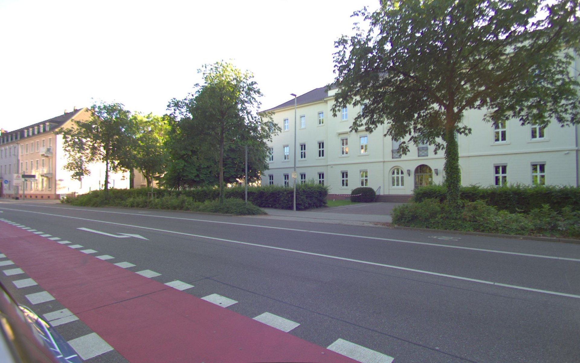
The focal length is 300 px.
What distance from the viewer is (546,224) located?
32.3ft

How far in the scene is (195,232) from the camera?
34.4ft

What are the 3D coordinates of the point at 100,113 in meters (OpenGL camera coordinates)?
(-17.74, 6.24, -28.88)

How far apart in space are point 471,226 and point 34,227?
1672cm

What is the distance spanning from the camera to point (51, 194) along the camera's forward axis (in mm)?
51358

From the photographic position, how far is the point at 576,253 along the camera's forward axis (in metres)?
7.17

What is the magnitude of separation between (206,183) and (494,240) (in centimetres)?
2781

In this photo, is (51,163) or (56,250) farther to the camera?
(51,163)

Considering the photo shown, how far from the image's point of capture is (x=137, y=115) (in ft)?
155

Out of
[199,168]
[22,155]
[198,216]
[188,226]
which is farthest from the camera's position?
[22,155]

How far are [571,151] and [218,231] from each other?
2884 centimetres

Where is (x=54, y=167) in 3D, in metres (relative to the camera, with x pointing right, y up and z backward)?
(-39.25, 2.16, -51.14)

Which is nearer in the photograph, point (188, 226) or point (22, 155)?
point (188, 226)

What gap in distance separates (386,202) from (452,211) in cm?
1942

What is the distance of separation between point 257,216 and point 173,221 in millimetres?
5427

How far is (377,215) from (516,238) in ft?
31.6

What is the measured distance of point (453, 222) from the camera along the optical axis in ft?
36.7

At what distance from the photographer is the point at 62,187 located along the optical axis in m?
51.2

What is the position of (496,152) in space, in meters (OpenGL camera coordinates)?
(19.10, 2.42, -27.24)

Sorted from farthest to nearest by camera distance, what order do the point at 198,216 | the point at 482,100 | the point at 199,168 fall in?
the point at 199,168 > the point at 198,216 > the point at 482,100

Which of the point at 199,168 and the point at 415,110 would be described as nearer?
the point at 415,110

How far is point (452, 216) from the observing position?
1151 cm

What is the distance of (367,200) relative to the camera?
99.0 feet
